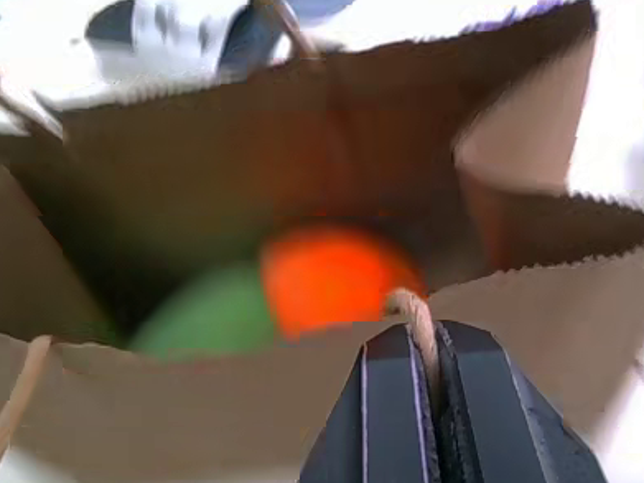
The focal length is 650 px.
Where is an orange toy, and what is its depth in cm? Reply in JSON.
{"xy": [325, 274], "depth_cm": 25.1}
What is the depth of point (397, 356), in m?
0.083
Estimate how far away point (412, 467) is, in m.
0.066
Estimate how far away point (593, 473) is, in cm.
6.6
